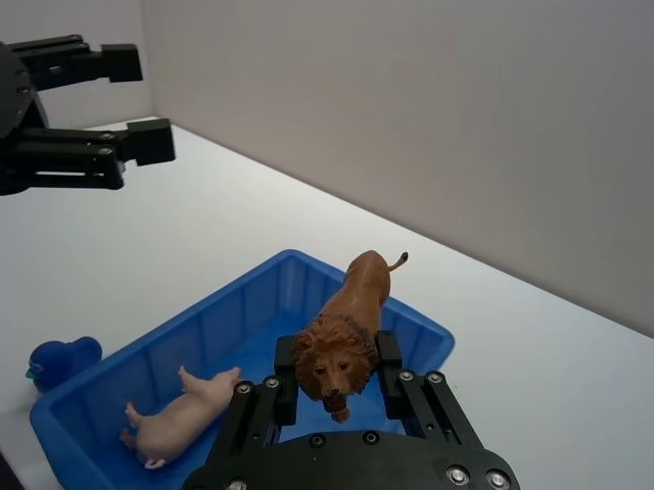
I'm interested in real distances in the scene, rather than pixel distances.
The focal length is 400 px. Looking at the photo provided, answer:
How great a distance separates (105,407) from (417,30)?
503 mm

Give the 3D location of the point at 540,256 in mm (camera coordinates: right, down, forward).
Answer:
(268, 14, 498)

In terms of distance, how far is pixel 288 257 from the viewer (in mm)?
382

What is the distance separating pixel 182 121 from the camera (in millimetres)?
825

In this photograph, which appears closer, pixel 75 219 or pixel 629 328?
pixel 629 328

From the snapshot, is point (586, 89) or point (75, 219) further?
point (75, 219)

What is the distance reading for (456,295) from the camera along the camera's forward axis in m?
0.474

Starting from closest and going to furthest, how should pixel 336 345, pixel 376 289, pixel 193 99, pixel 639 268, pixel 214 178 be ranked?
pixel 336 345 → pixel 376 289 → pixel 639 268 → pixel 214 178 → pixel 193 99

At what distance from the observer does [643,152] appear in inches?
15.51

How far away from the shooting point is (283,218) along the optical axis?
574 millimetres

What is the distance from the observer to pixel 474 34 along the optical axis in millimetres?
448

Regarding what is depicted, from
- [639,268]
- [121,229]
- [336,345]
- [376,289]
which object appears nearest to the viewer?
[336,345]

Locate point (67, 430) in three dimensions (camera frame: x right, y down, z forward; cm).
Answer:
(-15.9, 11.5, 24.7)

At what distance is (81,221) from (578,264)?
61.3 centimetres

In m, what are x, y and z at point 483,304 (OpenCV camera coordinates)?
(0.184, 0.069, 0.464)

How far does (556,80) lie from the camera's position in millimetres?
416

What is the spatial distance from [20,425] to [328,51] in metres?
0.538

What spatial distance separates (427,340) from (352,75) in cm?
39.2

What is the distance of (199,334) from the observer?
0.317m

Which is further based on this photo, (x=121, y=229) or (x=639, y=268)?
(x=121, y=229)

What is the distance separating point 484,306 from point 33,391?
0.442 meters

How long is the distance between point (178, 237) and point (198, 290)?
105mm

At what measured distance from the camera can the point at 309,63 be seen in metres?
0.588
